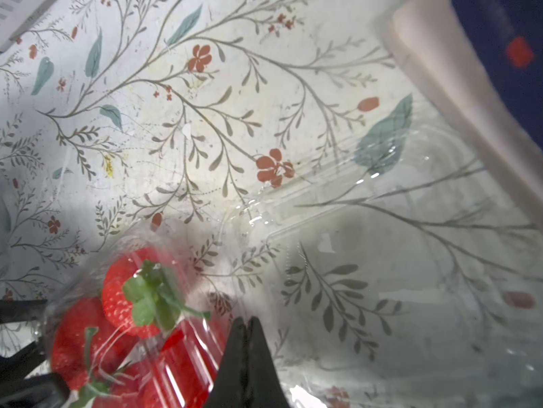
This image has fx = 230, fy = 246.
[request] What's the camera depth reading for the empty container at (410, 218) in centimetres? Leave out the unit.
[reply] 10.2
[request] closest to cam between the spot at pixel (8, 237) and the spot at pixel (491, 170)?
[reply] spot at pixel (491, 170)
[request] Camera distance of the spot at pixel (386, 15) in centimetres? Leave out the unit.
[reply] 10.4
